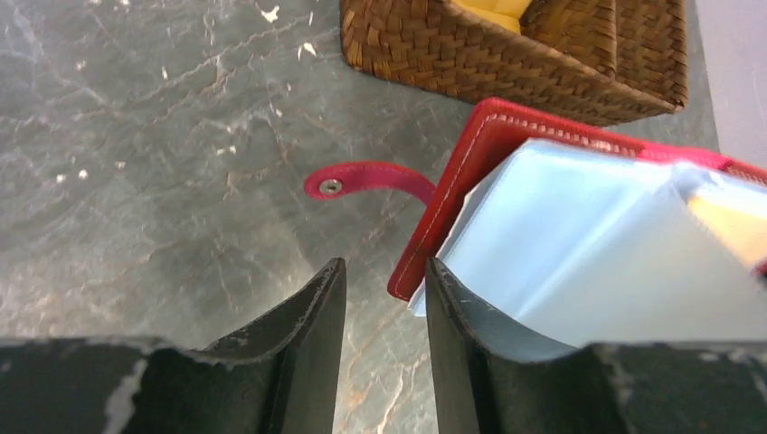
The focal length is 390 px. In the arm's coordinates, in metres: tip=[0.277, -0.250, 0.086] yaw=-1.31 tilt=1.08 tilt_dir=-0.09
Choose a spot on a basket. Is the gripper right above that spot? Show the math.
Basket: at (554, 76)
Going straight down, the gripper lands at: (312, 264)
Error right in the image ≈ 0.127 m
Error up in the image ≈ 0.111 m
Image right, in the arm's axes = (cos(yaw), sin(yaw)) = (cos(-1.31), sin(-1.31)) = (0.258, -0.966)
Image up, in the arm's axes = (-sin(yaw), cos(yaw)) = (0.966, 0.258)
Move = error right * image right + error up * image up = 0.127 * (0.258, -0.966) + 0.111 * (0.966, 0.258) = (0.140, -0.094) m
New position = tip + move = (0.277, -0.250) + (0.140, -0.094) = (0.417, -0.344) m
Length of the move = sqrt(0.140^2 + (-0.094)^2) = 0.169 m
Lined up (within 0.02 m)? 0.169 >= 0.02, so no
